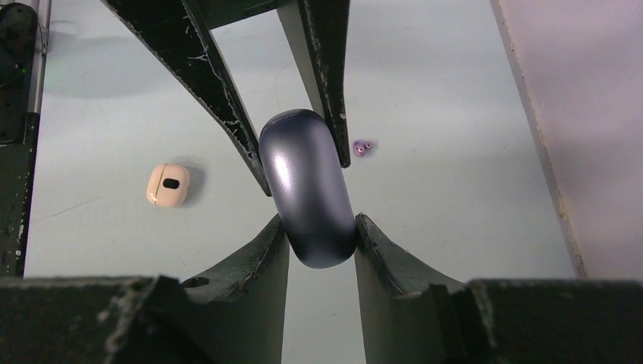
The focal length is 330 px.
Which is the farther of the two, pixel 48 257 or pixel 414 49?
pixel 414 49

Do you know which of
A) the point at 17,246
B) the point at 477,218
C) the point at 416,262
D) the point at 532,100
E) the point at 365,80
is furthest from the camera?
the point at 532,100

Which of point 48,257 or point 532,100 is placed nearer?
point 48,257

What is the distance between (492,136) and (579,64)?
0.492 feet

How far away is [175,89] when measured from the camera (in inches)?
17.63

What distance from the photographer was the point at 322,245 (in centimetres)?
11.7

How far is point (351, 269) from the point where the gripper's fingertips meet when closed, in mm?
287

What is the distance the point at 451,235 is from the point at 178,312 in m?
0.46

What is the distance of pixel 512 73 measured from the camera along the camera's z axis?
21.86 inches

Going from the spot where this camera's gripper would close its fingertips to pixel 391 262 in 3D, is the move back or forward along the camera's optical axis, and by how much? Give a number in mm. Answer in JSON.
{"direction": "back", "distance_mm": 60}

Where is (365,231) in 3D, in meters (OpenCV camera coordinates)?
(0.015, 0.018, 0.119)

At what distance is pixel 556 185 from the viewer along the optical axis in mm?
509

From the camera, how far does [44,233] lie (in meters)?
0.38

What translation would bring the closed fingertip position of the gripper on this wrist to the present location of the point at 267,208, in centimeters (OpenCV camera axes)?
(-7.3, 1.6, 27.4)

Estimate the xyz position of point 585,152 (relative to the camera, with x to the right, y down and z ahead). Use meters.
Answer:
(0.379, -0.046, 0.467)

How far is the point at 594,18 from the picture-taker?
44.1 centimetres

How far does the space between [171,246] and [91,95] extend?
232 millimetres

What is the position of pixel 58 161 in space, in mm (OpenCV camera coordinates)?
(-329, -28, 400)

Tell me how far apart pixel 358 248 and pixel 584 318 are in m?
0.10

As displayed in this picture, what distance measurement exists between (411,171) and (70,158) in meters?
0.45

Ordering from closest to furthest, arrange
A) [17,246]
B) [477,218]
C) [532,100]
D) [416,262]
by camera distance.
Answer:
[416,262], [17,246], [477,218], [532,100]

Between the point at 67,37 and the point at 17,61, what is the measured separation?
0.224 feet

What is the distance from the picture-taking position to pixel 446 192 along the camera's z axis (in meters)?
0.47

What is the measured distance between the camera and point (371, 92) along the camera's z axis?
0.50 meters

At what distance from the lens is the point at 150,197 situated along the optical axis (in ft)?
1.27

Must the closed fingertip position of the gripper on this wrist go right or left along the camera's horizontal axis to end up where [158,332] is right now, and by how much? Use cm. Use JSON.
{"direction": "left", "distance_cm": 1.9}
